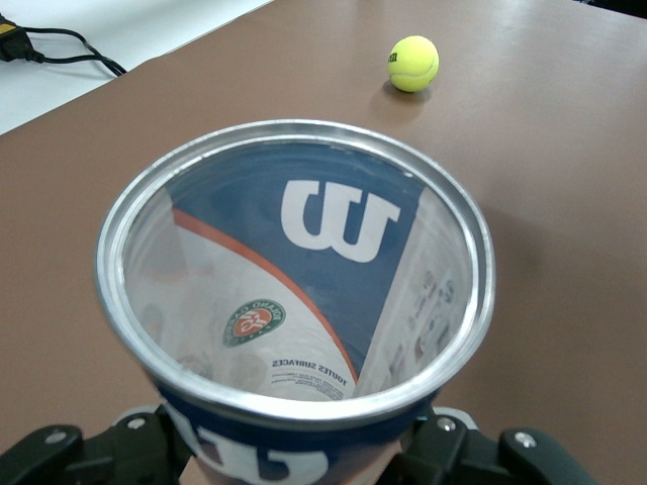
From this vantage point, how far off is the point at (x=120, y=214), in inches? 4.1 in.
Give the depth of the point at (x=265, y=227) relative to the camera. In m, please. 0.148 m.
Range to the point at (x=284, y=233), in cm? 15.1 cm.
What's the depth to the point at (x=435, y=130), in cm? 46.9 cm.
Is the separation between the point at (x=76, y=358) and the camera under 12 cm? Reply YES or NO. NO.
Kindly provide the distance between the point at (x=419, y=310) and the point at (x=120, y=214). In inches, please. 3.9 in.
